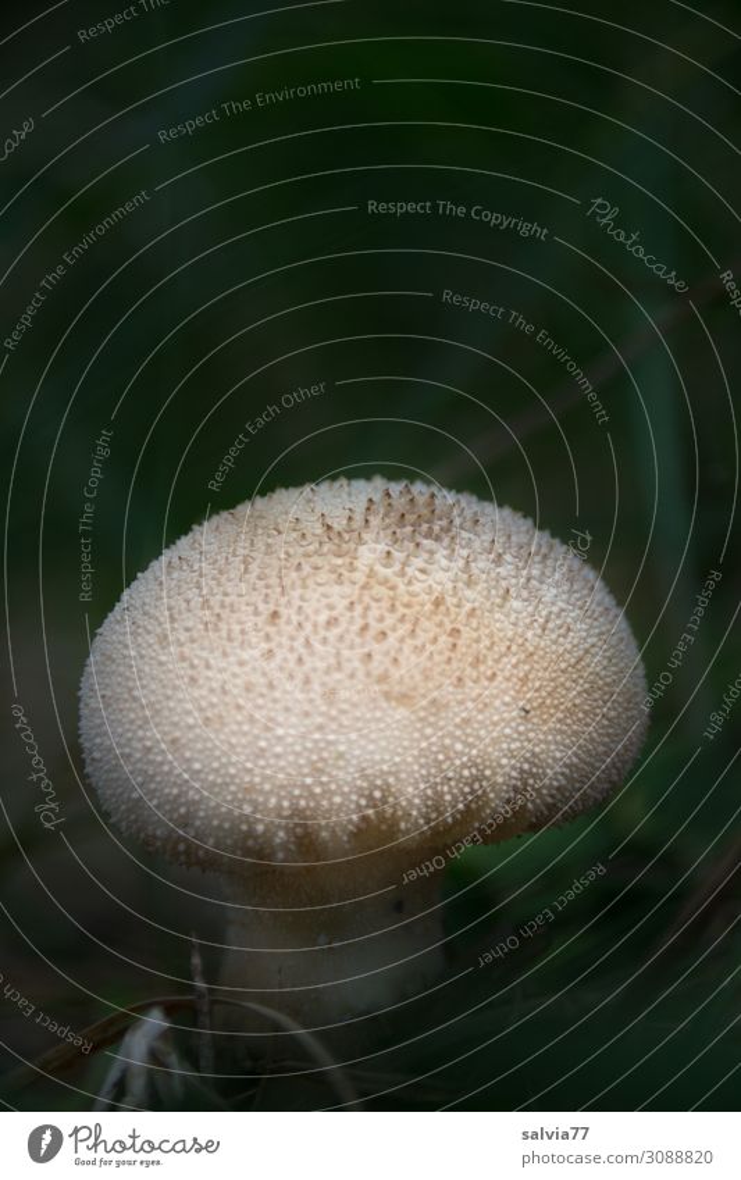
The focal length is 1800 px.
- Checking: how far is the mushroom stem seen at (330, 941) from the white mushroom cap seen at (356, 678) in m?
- Looks like 0.030 m.
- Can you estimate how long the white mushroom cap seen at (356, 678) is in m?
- It's 0.047 m long.
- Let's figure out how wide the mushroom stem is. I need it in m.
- My estimate is 0.020 m.
